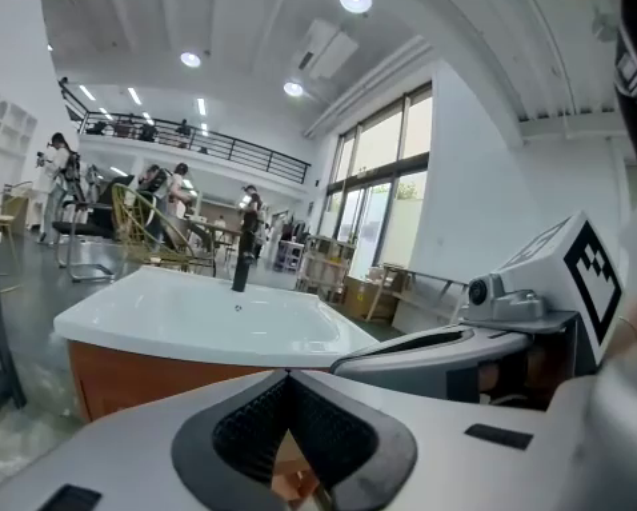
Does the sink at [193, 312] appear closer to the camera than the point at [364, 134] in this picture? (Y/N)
Y.

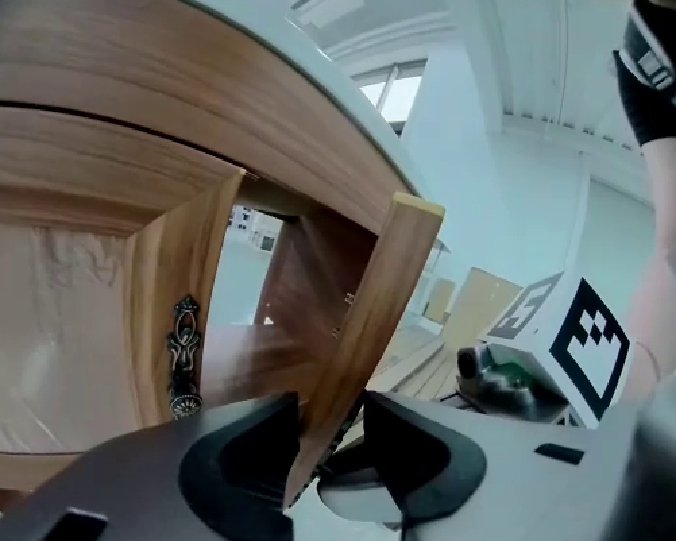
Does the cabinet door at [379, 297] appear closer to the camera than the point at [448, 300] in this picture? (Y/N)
Y.

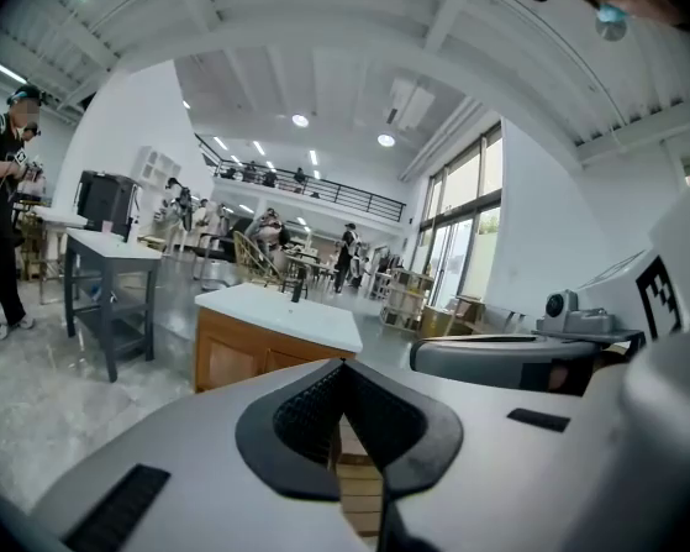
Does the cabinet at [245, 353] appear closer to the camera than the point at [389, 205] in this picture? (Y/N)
Y.

